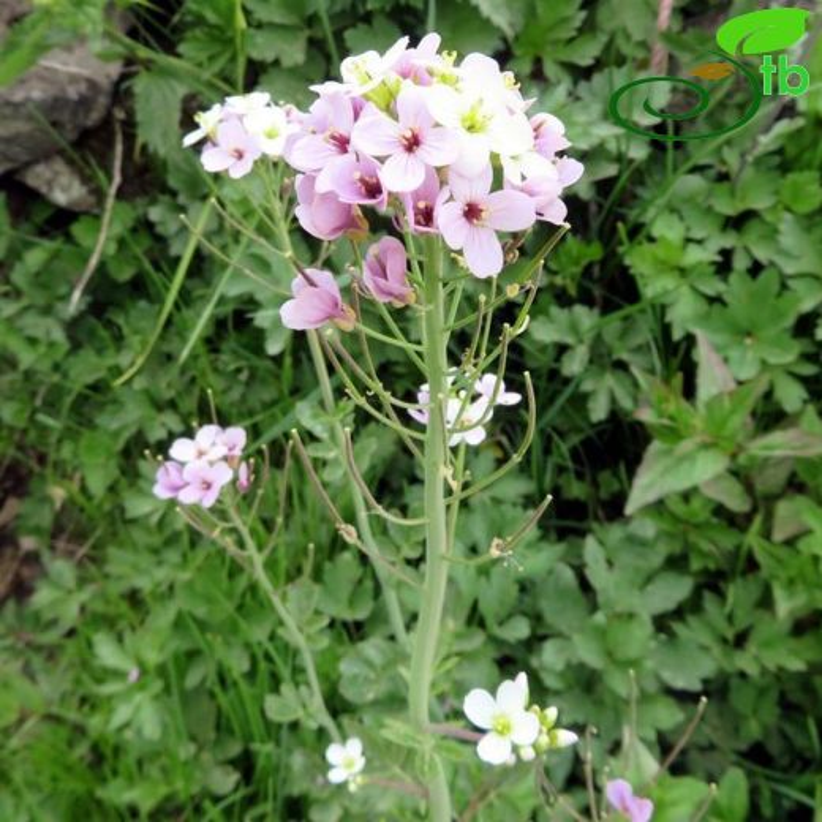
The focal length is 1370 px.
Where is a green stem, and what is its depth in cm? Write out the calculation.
Position in the image: (433, 527)
Endpoints: (433, 237), (433, 821)
Span in pixels = 821 − 237 = 584 px
Real span ≈ 11.9 cm
Depth = focal length × real span / span in pixels = 1370 × 11.9 / 584 = 27.9 cm
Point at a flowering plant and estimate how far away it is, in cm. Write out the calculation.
Position in the image: (421, 299)
Endpoints: (395, 46), (433, 818)
Span in pixels = √((433 − 395)² + (818 − 46)²) = 773 px
Real span ≈ 14.6 cm
Depth = focal length × real span / span in pixels = 1370 × 14.6 / 773 = 25.9 cm
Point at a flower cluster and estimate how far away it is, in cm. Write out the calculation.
Position in the image: (408, 150)
Endpoints: (199, 125), (582, 169)
Span in pixels = √((582 − 199)² + (169 − 125)²) = 386 px
Real span ≈ 6.8 cm
Depth = focal length × real span / span in pixels = 1370 × 6.8 / 386 = 24.1 cm
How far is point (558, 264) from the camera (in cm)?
40.2
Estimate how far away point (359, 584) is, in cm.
39.8
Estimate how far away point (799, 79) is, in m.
0.39
